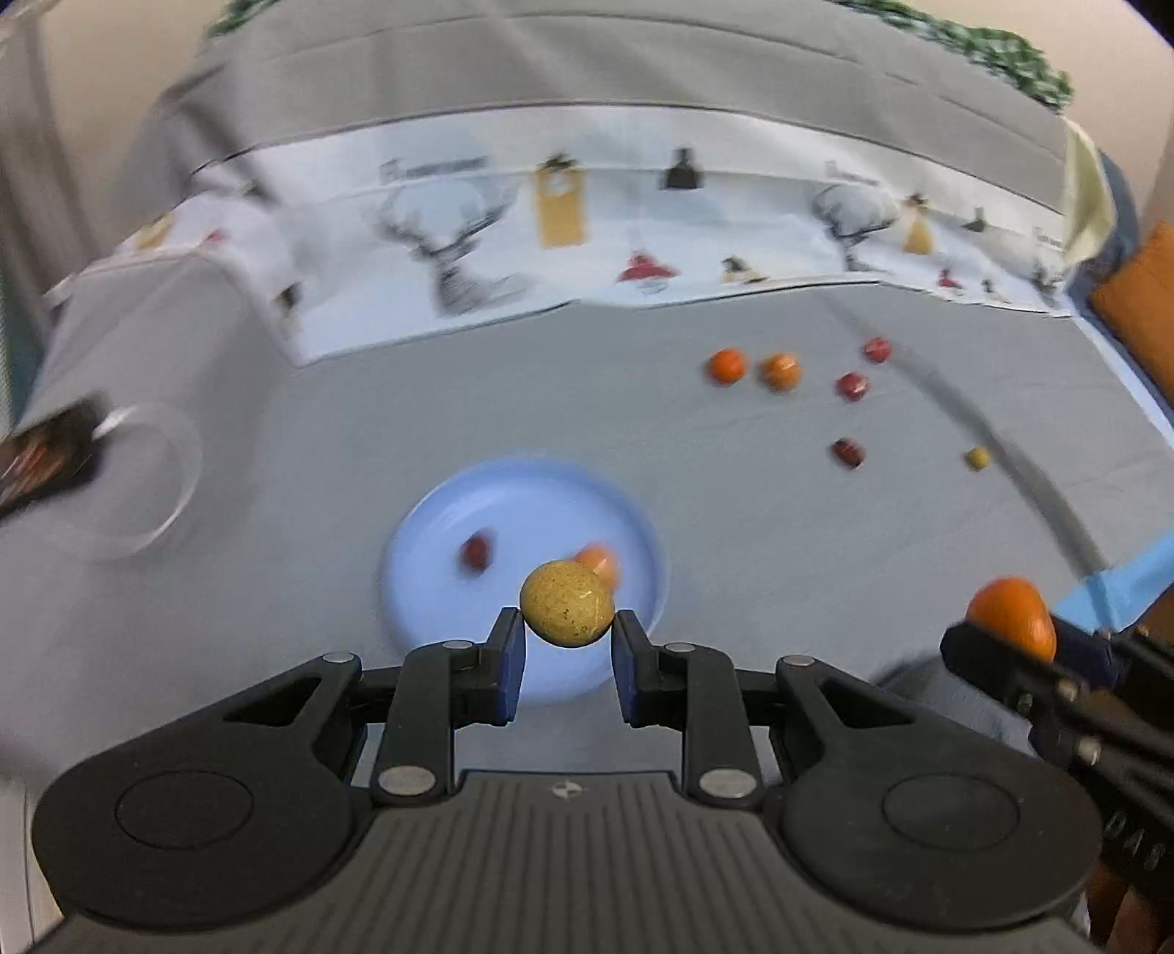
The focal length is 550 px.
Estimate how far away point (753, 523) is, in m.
0.441
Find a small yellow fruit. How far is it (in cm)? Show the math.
Pixel: (564, 601)
Endpoints: (536, 634), (595, 575)
Span in pixels = sqrt((595 - 536)^2 + (634 - 575)^2) = 83 px
Physical span ≈ 2.2 cm
Depth = focal length * physical span / span in pixels = 550 * 2.2 / 83 = 14.6 cm
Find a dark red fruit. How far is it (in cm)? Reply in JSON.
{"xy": [475, 551], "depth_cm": 39.5}
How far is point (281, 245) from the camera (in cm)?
52.5
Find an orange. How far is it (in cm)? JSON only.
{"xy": [1009, 607], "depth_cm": 12.5}
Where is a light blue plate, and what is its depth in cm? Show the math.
Pixel: (540, 508)
Endpoints: (385, 561), (656, 539)
Span in pixels = sqrt((656 - 385)^2 + (561 - 539)^2) = 272 px
Physical span ≈ 19.9 cm
Depth = focal length * physical span / span in pixels = 550 * 19.9 / 272 = 40.2 cm
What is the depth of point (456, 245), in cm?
63.1
